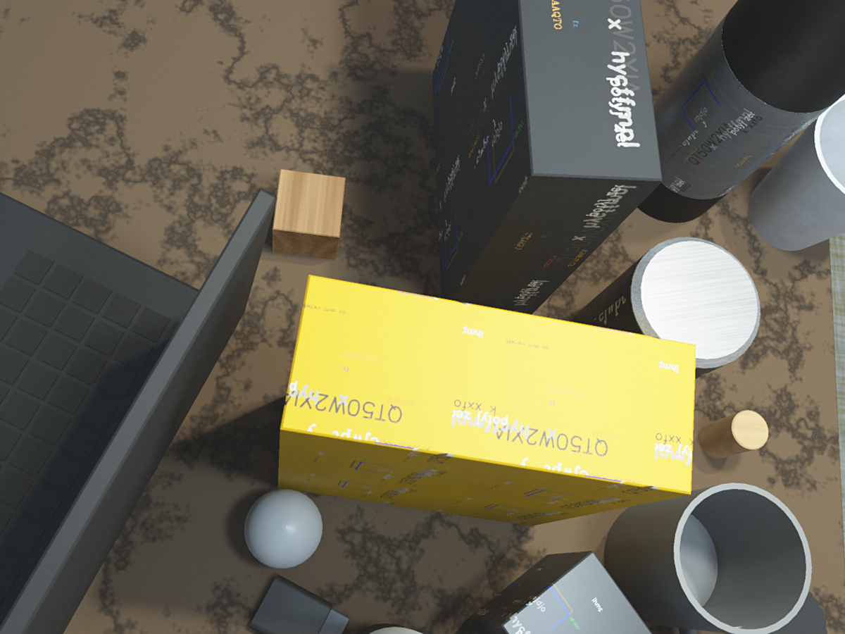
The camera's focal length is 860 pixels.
How far is the can at <684, 301> from me, looking through this camera in centimetres?
Answer:
45.8
camera to the box at <481, 408> distance pls
In centimetres, please.
Answer:
31.7
Need the closer of the point at <565, 54> and the block at <308, 214> to the camera.
Answer:
point at <565, 54>
Could you estimate how far the ball at <283, 528> is from the camera in centimetres?
Answer:
45.6
So how far away from us is the point at <343, 306> in this picture in centimetres?
Answer:
31.9
How far is the box at <481, 408> to the can at <684, 301> in centimetres?
Answer:
18.9
How far does the point at <671, 277> lie from the point of view of this shot in centimetres?
Answer:
46.1
